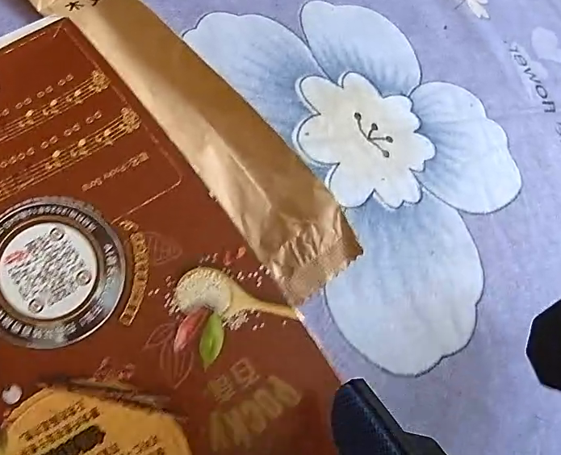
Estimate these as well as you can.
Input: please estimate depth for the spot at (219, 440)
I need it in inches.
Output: The camera is 4.7 in from the spot at (219, 440).
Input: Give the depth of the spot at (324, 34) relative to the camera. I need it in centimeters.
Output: About 22.0 cm.
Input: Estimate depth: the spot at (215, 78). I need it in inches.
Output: The camera is 7.0 in from the spot at (215, 78).
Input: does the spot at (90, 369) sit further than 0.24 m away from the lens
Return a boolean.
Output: False
